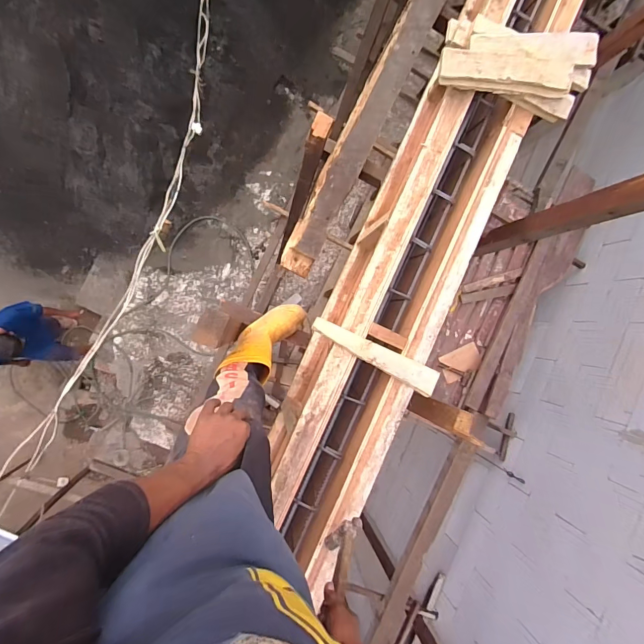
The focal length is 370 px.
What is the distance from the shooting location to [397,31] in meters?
1.225

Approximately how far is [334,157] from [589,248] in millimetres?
2056

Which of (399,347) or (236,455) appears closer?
(236,455)

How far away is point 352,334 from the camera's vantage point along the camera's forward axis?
2.875 ft

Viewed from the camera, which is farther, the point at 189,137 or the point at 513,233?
the point at 189,137

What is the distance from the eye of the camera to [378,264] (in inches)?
35.35

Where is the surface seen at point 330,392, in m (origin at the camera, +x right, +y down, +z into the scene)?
(0.019, 0.167, 0.878)

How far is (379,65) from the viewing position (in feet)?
4.037

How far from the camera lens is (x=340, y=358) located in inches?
34.89

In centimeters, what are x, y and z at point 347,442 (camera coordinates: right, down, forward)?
(6.4, 30.3, 93.4)

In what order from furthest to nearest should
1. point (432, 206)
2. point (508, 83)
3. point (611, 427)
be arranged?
point (611, 427), point (432, 206), point (508, 83)

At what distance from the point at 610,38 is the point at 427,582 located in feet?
9.344

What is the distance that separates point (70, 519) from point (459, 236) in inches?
36.52

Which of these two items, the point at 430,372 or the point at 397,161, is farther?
the point at 397,161

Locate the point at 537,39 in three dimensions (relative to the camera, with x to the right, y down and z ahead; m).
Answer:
(0.521, -0.685, 0.882)

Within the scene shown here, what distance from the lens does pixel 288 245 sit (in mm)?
1199

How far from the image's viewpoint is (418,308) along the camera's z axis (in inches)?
37.06

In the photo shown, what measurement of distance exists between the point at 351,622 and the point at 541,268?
7.827 feet

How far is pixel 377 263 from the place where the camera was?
89.9 centimetres

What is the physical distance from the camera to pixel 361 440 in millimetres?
906

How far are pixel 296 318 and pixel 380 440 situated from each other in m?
0.482

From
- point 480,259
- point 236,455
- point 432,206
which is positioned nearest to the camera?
point 236,455

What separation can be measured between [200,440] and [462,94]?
0.988 meters
